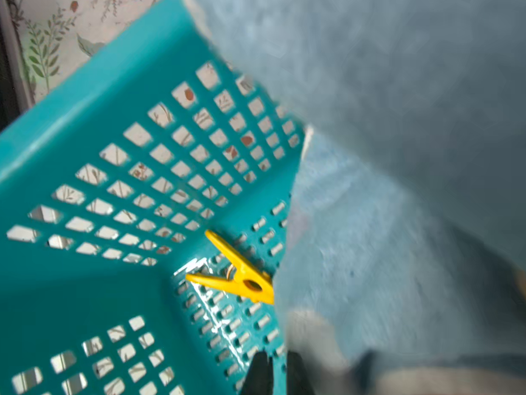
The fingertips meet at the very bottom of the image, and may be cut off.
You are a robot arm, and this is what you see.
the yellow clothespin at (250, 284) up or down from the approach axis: down
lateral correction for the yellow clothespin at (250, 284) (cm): 1.7 left
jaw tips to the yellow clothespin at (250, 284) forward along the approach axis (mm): 72
